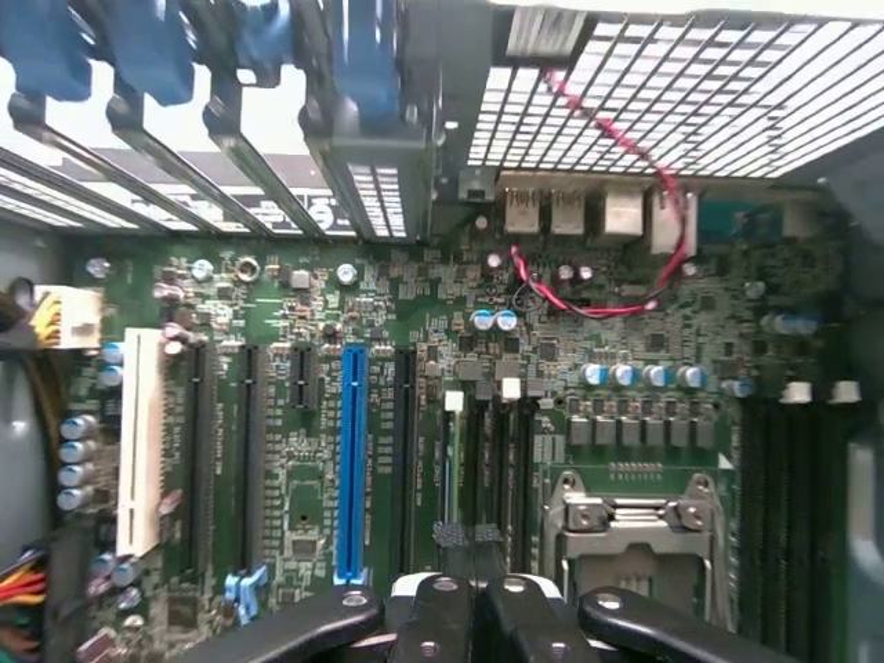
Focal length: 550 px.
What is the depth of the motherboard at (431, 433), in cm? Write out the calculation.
True size: about 27.0 cm
Endpoints: (71, 452), (741, 417)
Size in the image = sqrt((741 - 71)^2 + (452 - 417)^2) = 671 px
Distance = focal length * true size / size in the image = 550 * 27.0 / 671 = 22.1 cm
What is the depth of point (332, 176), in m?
0.137
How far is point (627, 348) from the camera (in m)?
0.226
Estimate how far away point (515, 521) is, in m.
0.219
